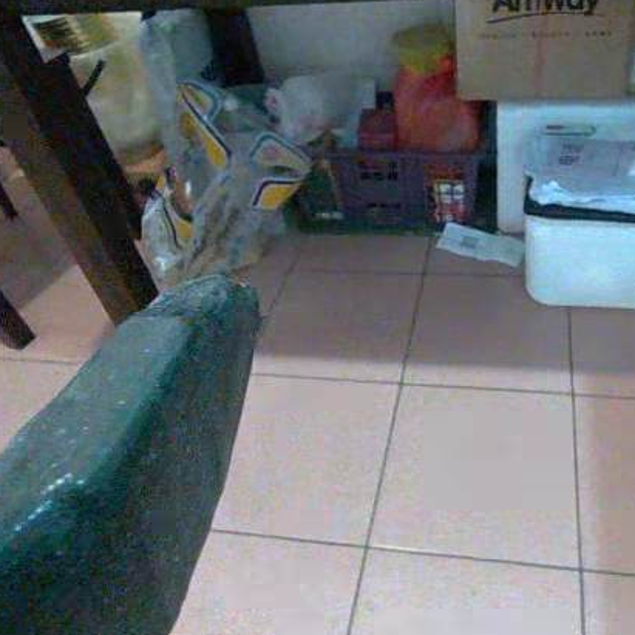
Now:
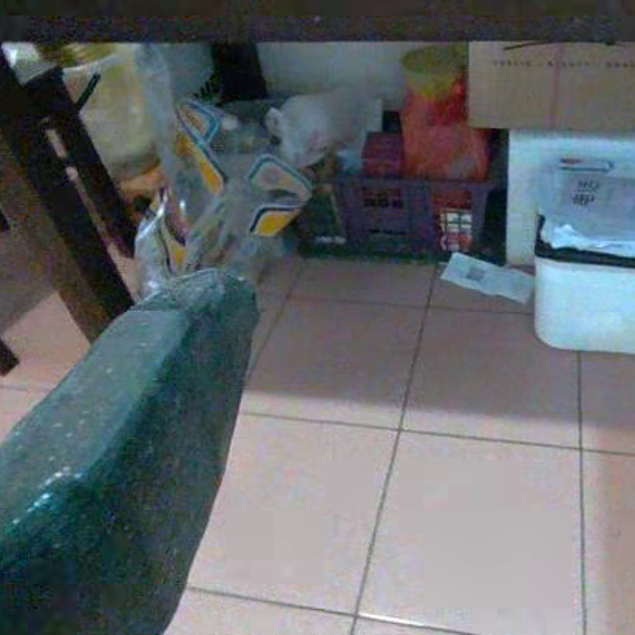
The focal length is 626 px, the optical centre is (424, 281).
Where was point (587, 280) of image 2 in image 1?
[574, 235]
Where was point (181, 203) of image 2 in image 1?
[186, 181]
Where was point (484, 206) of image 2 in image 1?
[475, 176]
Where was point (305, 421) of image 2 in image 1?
[311, 379]
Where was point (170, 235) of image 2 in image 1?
[176, 213]
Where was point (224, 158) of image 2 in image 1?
[227, 136]
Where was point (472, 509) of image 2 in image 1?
[471, 450]
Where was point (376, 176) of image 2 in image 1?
[371, 150]
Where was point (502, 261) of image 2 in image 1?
[494, 229]
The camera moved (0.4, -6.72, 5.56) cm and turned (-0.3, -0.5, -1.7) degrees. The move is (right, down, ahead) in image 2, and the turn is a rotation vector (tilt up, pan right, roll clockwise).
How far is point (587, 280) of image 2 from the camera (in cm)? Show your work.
Same point in image 1: (574, 235)
Lens distortion: small
With the camera's turn undone = (574, 235) rotated by (0.3, 0.5, 1.7) degrees = (581, 236)
Disparity in y = 236 - 280 = -44 px
Pixels from centre = 236 - 281 = -45 px
Depth = (focal length * move down - pixels from centre * move ahead) / disparity = (626 * (-6.72) - (-45) * 5.56) / (-44) = (-4206.72 - (-250.2)) / (-44) = -3956.52 / (-44) = 89.9 cm
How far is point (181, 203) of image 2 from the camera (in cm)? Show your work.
Same point in image 1: (186, 181)
Lens distortion: small
With the camera's turn undone = (186, 181) rotated by (0.3, 0.5, 1.7) degrees = (195, 171)
Disparity in y = 171 - 203 = -32 px
Pixels from centre = 171 - 281 = -110 px
Depth = (focal length * move down - pixels from centre * move ahead) / disparity = (626 * (-6.72) - (-110) * 5.56) / (-32) = (-4206.72 - (-611.6)) / (-32) = -3595.12 / (-32) = 112.3 cm
